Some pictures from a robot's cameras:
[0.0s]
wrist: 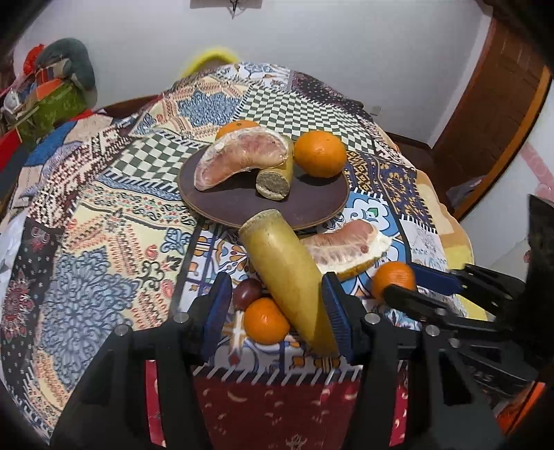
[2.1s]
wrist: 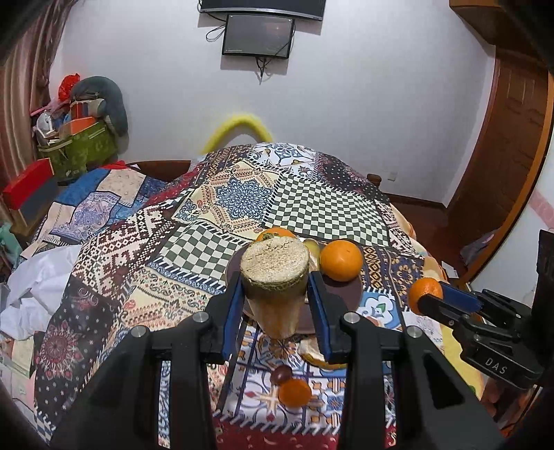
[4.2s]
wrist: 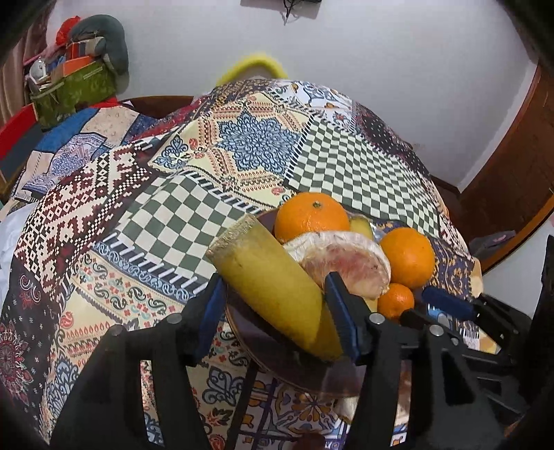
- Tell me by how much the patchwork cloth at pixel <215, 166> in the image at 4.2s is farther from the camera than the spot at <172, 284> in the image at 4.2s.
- around 92 mm
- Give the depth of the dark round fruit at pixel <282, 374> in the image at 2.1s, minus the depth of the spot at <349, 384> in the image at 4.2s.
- 72 mm
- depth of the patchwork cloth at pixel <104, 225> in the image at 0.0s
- around 158 mm
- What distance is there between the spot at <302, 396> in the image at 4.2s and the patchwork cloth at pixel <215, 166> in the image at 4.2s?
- around 242 mm
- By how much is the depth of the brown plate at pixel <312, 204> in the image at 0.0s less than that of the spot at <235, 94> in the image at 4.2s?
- 173 mm
